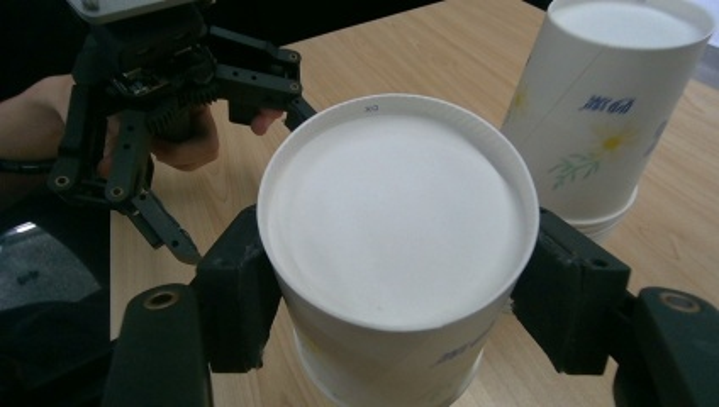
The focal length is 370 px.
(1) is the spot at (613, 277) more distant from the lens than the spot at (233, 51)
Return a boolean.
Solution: false
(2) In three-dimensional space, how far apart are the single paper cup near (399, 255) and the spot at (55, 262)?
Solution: approximately 143.0 cm
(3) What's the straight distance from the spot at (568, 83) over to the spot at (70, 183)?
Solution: approximately 21.5 cm
